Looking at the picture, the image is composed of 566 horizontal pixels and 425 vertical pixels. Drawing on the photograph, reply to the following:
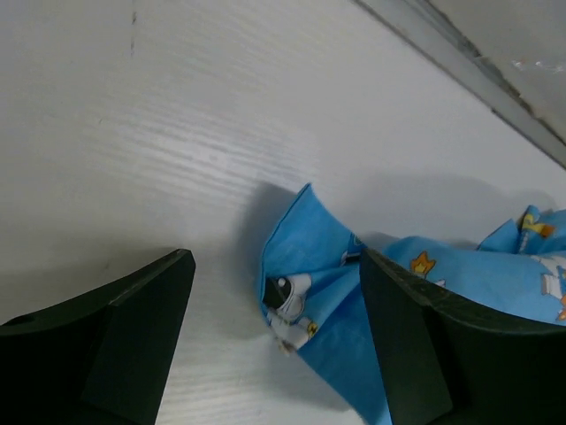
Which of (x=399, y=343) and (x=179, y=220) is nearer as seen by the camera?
(x=399, y=343)

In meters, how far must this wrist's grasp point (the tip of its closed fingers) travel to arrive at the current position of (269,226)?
0.025

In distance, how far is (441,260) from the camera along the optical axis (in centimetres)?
18.0

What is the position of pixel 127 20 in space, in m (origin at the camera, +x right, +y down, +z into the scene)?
(-0.059, -0.073, 0.128)

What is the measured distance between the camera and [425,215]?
0.238 meters

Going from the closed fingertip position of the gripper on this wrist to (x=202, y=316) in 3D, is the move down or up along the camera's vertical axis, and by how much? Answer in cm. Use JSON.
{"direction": "down", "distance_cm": 2.9}

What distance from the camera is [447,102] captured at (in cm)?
24.3

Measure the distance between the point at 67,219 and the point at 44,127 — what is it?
3.2 cm

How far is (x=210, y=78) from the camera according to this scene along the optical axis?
0.147 meters

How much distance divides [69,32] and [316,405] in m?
0.216

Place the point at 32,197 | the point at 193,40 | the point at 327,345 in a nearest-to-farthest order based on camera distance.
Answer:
the point at 32,197 → the point at 193,40 → the point at 327,345

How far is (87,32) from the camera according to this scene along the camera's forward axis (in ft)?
0.397

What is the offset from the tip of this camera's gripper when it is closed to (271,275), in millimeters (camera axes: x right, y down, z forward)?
(-1, 13, 24)

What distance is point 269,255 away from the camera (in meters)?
0.171

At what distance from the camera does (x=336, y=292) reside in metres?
0.179

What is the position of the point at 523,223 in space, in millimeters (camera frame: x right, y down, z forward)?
(227, 6, 326)

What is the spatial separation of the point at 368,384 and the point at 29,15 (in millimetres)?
191

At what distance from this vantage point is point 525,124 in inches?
12.60

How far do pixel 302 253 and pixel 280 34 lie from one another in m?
0.108

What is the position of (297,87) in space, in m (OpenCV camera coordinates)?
(0.006, -0.065, 0.171)

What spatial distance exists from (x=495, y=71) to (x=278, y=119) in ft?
0.723

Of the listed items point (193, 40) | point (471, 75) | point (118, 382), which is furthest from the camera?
point (471, 75)

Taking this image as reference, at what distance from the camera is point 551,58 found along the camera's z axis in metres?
0.261

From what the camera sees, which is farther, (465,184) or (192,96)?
(465,184)

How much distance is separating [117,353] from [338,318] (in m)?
0.112

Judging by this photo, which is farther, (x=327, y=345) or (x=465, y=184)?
(x=465, y=184)

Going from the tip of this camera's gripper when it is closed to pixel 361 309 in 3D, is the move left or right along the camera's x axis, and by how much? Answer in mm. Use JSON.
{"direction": "right", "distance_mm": 44}
